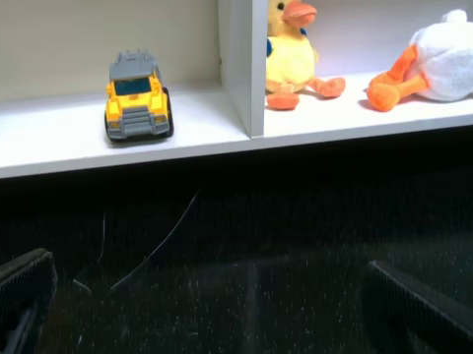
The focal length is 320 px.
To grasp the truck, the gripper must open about 0.054 m.
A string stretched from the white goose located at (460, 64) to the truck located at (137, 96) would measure 0.301 m.
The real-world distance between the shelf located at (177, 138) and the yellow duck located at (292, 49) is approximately 0.159 m.
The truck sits 0.286 m from the camera.
